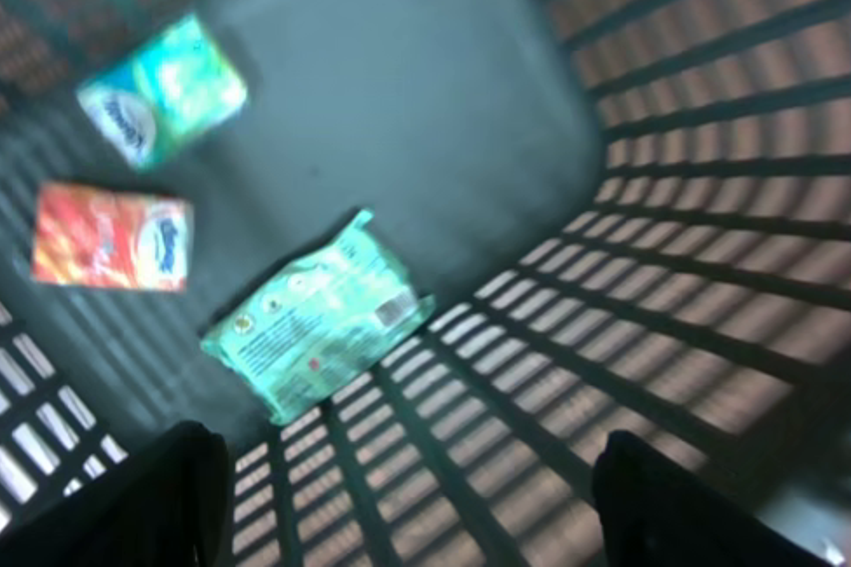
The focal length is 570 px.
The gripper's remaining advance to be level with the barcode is twenty-three centimetres.
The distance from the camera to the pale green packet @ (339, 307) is thirty-four centimetres.
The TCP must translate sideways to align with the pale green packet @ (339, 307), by four centimetres to the left.
